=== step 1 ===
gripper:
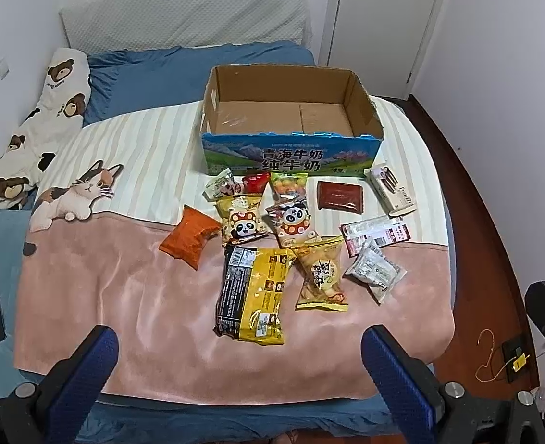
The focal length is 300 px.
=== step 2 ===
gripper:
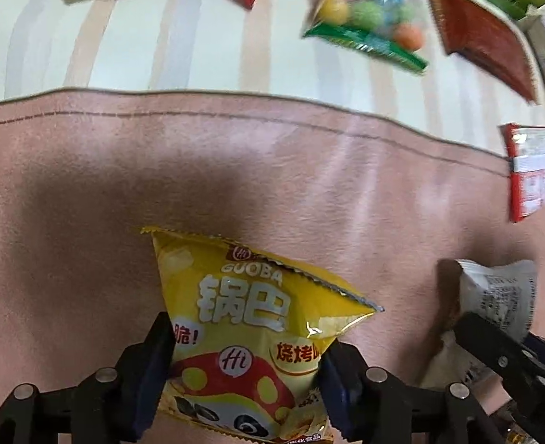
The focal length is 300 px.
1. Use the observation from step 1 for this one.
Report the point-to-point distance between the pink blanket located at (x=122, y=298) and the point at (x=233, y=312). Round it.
18 cm.
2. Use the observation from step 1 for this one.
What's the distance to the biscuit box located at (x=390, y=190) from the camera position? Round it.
50 cm.
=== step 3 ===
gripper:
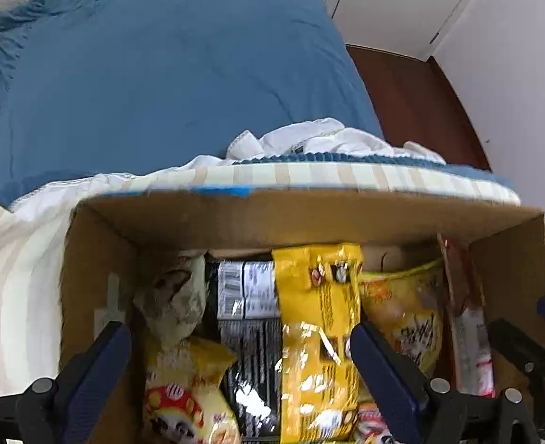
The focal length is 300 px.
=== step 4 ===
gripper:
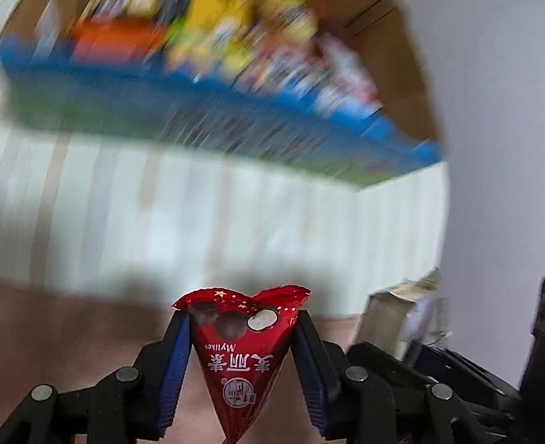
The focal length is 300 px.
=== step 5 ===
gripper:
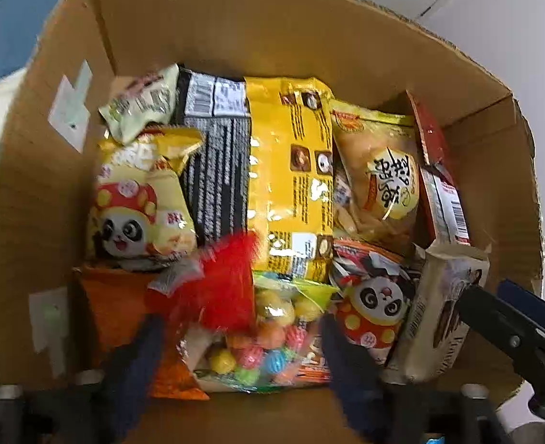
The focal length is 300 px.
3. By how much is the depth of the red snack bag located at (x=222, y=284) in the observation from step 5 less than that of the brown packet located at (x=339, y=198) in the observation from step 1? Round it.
37 cm.
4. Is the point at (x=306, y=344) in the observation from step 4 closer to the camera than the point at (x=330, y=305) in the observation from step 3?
Yes.
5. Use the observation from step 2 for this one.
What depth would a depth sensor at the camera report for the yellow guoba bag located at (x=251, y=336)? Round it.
8 cm.
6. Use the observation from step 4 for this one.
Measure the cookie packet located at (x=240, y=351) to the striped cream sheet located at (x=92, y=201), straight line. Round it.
16 cm.
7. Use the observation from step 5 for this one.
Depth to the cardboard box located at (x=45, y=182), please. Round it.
11 cm.
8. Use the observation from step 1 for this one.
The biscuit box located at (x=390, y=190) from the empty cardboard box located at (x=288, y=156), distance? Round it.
19 cm.
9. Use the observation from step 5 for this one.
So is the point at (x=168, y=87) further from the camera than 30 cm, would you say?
No.
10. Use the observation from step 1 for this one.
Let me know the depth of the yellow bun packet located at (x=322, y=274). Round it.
43 cm.
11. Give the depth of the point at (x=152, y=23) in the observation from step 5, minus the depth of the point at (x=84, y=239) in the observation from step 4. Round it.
-4 cm.
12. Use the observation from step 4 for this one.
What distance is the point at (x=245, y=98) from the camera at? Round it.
16 cm.
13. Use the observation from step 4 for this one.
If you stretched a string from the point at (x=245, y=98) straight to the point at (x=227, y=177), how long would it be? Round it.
9 cm.
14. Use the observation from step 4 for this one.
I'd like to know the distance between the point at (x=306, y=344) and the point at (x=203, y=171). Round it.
17 cm.
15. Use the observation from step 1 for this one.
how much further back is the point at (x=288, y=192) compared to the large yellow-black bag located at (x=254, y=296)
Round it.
8 cm.
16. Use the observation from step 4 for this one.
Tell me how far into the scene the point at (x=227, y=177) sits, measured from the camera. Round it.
24 cm.
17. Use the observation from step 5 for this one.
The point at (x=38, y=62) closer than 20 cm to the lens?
Yes.
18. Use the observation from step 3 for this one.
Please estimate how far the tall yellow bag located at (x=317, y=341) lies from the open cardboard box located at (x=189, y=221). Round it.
11 cm.
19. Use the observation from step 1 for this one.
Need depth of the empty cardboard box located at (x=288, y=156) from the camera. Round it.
49 cm.
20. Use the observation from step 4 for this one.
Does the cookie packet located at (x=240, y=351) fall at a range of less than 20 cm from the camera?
Yes.
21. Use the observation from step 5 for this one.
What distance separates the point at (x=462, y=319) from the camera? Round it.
12 cm.
